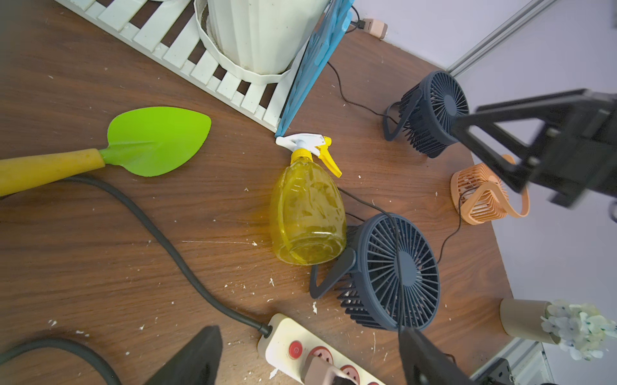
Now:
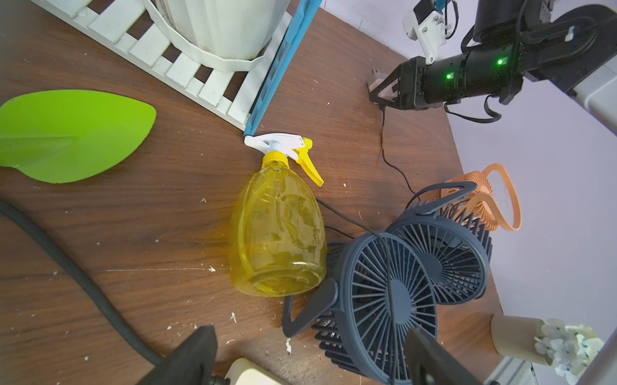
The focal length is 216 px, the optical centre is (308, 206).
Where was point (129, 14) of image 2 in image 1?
[189, 45]
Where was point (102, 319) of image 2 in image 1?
[181, 275]
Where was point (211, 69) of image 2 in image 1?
[249, 83]
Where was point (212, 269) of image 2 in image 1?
[254, 243]
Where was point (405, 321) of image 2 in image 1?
[411, 284]
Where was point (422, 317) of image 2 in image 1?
[426, 283]
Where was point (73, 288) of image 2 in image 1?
[161, 252]
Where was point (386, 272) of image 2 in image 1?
[395, 245]
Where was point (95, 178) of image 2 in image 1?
[170, 172]
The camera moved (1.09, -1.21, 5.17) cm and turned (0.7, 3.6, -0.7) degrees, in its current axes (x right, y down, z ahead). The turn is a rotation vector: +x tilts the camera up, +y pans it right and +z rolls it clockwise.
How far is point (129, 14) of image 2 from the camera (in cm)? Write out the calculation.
Match in image 1: (189, 45)
Lens distortion: small, but non-square pixels can throw off triangulation
Depth: about 21.2 cm
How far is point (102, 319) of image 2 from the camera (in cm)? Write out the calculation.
Match in image 1: (181, 275)
Lens distortion: small, but non-square pixels can throw off triangulation
Depth: about 16.7 cm
